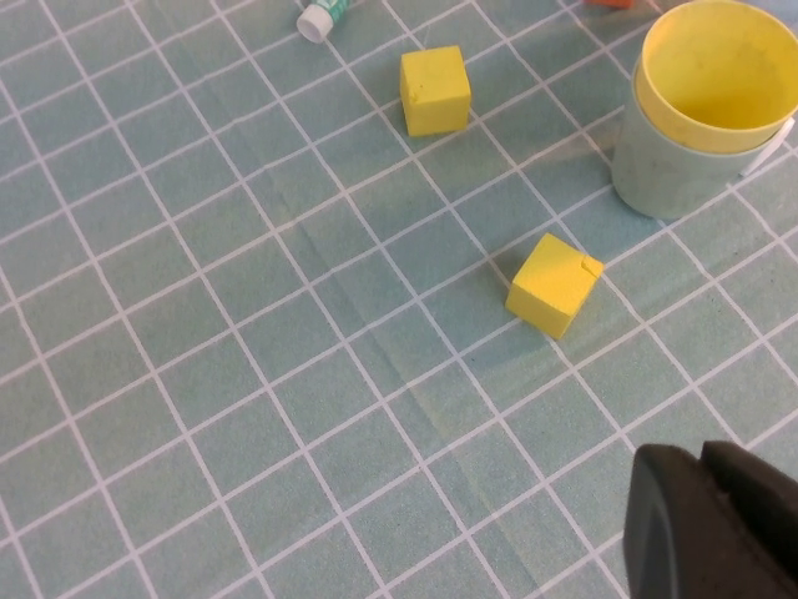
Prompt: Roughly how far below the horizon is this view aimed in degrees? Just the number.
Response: 68

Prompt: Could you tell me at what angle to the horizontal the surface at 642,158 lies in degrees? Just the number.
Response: 84

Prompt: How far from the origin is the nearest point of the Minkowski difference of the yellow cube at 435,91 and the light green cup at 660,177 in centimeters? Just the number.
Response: 8.2

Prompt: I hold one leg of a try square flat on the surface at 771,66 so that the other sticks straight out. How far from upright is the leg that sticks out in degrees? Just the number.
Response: 79

